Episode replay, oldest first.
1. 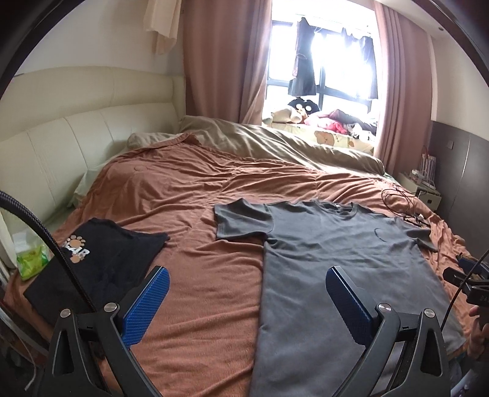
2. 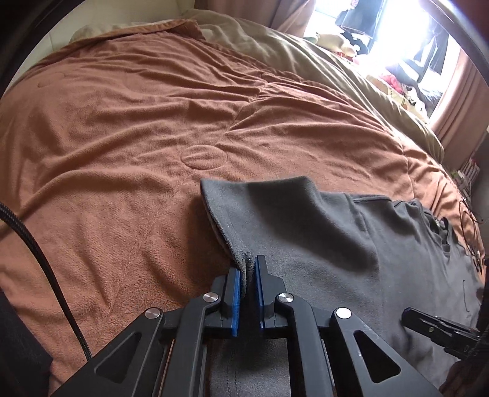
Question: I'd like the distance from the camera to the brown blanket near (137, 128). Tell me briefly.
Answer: About 19.0 cm.

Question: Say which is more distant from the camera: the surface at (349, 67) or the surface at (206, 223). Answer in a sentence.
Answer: That would be the surface at (349, 67).

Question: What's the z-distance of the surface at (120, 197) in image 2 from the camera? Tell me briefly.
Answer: Depth: 14.8 cm.

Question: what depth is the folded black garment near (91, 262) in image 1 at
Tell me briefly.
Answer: Roughly 30.3 cm.

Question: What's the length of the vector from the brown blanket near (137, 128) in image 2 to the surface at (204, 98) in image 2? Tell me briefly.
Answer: Around 13.0 cm.

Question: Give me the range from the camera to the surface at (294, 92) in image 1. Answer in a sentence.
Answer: The camera is 163.5 cm from the surface at (294, 92) in image 1.

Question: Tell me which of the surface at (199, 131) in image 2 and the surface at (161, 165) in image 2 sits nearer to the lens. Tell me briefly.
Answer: The surface at (161, 165) in image 2, it seems.

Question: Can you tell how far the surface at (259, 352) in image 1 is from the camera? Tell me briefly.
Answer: 22.4 cm.

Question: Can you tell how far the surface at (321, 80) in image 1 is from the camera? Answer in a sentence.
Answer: Its depth is about 181.7 cm.

